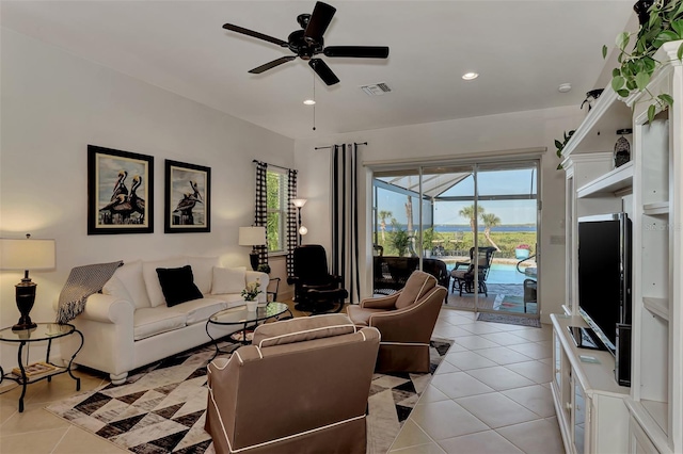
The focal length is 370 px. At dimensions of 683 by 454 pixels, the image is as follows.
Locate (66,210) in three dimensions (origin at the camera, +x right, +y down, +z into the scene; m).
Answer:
(-2.68, -0.16, 3.57)

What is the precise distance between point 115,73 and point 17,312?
101 inches

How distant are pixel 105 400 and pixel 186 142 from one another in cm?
319

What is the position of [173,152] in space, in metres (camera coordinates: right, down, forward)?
(-2.14, -0.94, 4.67)

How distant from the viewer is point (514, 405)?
2777 millimetres

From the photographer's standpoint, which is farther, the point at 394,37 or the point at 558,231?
the point at 558,231

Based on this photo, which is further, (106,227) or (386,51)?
(106,227)

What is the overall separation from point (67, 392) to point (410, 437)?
270 cm

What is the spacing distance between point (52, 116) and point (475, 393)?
453cm

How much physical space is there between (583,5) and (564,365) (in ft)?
8.56

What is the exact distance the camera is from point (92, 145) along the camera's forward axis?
3781 millimetres

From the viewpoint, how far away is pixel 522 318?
5523 mm

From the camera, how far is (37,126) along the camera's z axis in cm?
335

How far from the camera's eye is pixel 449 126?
19.2 ft

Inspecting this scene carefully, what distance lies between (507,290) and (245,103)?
4832 millimetres

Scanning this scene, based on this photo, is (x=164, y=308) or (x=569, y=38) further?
(x=164, y=308)

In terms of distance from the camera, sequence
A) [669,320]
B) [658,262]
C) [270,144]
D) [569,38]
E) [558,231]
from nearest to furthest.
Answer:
[669,320] → [658,262] → [569,38] → [558,231] → [270,144]

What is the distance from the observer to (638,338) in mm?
1462

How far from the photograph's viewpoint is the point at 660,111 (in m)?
1.35

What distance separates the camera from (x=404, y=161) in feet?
20.2

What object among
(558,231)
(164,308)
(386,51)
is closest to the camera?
(386,51)

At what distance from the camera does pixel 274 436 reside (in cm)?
183

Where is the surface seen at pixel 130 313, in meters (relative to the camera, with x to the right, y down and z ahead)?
(-1.83, 0.75, 3.18)
